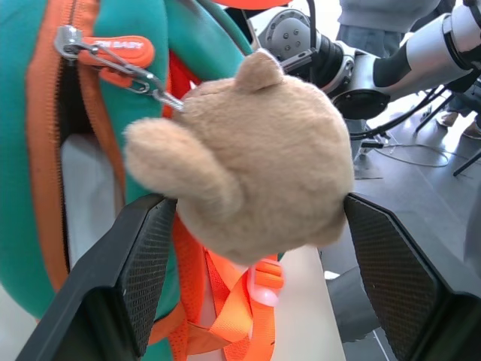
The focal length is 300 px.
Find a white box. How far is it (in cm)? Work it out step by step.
Location: (90, 199)
Endpoints: (65, 202), (120, 198)
Size in the image = sqrt((120 - 65)^2 + (202 - 198)^2) = 55 px
Actual size ≈ 2.0 cm
Depth = focal length * actual size / size in the image = 300 * 2.0 / 55 = 10.9 cm
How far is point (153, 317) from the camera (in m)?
0.078
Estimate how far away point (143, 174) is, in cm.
9.1
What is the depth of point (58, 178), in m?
0.106
